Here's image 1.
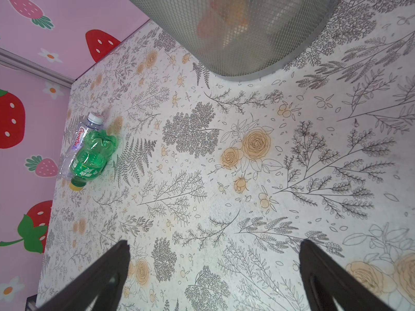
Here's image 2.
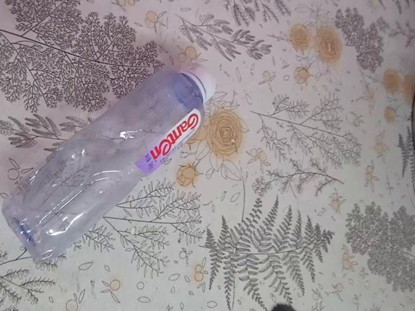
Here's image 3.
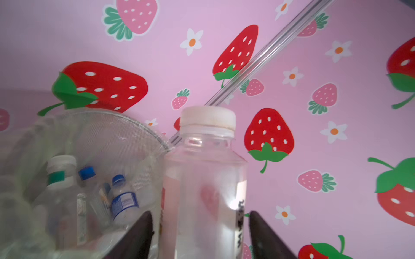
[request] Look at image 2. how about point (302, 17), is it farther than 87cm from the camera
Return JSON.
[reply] {"value": false}
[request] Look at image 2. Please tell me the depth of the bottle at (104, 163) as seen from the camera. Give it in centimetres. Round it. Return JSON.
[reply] {"value_cm": 21}
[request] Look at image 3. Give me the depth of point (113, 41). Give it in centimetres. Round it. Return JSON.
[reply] {"value_cm": 27}
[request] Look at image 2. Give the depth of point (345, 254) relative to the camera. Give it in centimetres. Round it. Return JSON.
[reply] {"value_cm": 41}
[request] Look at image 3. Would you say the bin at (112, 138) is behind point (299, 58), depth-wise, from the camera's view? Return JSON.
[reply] {"value": false}
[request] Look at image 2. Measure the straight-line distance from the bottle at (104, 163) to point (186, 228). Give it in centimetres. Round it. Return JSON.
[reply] {"value_cm": 12}
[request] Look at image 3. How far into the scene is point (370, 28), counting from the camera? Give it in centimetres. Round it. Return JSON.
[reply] {"value_cm": 41}
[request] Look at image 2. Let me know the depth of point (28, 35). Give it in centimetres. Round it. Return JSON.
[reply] {"value_cm": 23}
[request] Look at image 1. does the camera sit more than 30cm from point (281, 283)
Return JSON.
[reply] {"value": false}
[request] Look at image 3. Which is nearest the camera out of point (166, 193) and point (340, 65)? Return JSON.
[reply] {"value": "point (166, 193)"}
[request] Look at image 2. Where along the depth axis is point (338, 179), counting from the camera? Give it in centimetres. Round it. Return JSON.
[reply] {"value_cm": 41}
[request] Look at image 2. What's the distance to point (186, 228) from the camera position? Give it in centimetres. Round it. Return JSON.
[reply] {"value_cm": 30}
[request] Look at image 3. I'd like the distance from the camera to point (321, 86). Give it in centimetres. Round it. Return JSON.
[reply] {"value_cm": 46}
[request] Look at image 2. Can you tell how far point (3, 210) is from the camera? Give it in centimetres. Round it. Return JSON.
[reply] {"value_cm": 19}
